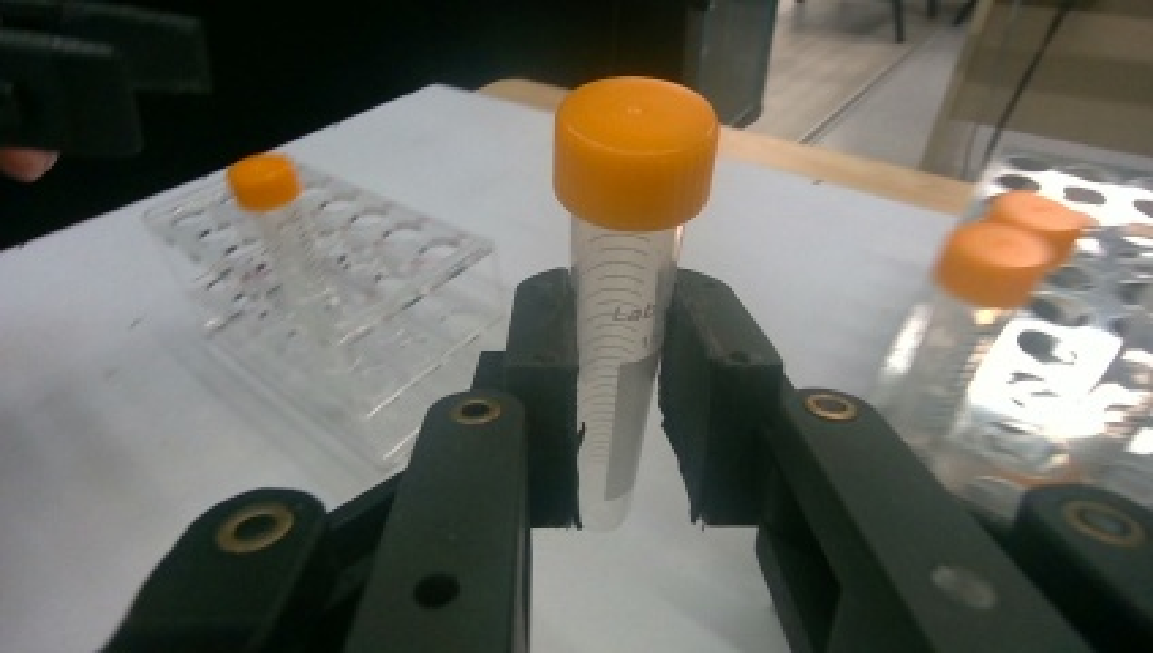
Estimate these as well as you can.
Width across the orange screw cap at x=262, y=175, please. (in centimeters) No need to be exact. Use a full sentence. The real width of the orange screw cap at x=262, y=175 is roughly 2cm.
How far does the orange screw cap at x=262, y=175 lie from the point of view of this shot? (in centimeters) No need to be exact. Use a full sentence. Looking through the camera, the orange screw cap at x=262, y=175 is about 19cm away.
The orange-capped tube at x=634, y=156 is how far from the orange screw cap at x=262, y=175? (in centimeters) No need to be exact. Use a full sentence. A string stretched from the orange screw cap at x=262, y=175 to the orange-capped tube at x=634, y=156 would measure 17cm.
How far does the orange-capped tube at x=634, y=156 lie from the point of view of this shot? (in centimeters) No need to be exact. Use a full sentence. The orange-capped tube at x=634, y=156 sits 6cm from the camera.
